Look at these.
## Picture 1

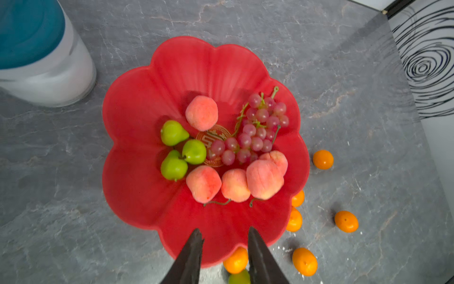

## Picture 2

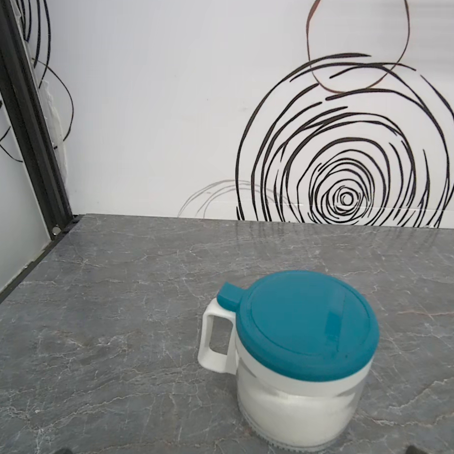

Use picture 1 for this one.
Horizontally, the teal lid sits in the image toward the left.
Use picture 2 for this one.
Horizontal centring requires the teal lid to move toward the left.
